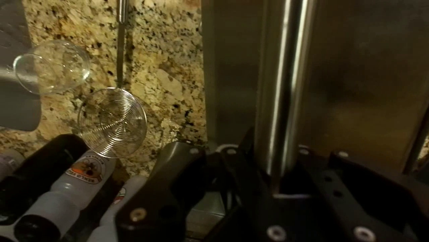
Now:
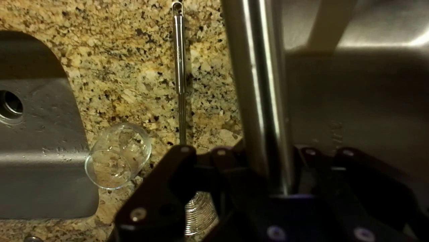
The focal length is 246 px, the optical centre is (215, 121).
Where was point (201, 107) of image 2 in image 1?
[142, 42]
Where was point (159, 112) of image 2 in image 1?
[102, 39]
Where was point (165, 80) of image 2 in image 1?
[109, 7]
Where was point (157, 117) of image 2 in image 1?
[99, 44]
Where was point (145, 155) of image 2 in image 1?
[83, 77]
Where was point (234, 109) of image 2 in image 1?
[171, 50]
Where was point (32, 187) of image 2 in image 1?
out of view
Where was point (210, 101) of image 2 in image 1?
[150, 38]
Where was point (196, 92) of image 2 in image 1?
[138, 27]
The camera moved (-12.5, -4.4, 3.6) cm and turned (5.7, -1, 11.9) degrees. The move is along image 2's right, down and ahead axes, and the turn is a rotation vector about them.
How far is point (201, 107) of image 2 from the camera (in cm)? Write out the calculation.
Match in image 1: (142, 42)
Lens distortion: small
With the camera's turn undone = (142, 42) rotated by (-5.7, 1, -11.9) degrees = (136, 84)
Shift in x = 136 - 201 = -65 px
Pixels from centre = 136 - 215 = -79 px
Depth = (focal length * move right - pixels from centre * move ahead) / shift = (246 * (-12.5) - (-79) * 3.6) / (-65) = (-3075 - (-284.4)) / (-65) = -2790.6 / (-65) = 42.9 cm
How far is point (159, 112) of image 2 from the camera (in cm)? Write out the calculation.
Match in image 1: (102, 39)
Lens distortion: small
With the camera's turn undone = (102, 39) rotated by (-5.7, 1, -11.9) degrees = (98, 89)
Shift in x = 98 - 159 = -61 px
Pixels from centre = 98 - 215 = -117 px
Depth = (focal length * move right - pixels from centre * move ahead) / shift = (246 * (-12.5) - (-117) * 3.6) / (-61) = (-3075 - (-421.2)) / (-61) = -2653.8 / (-61) = 43.5 cm
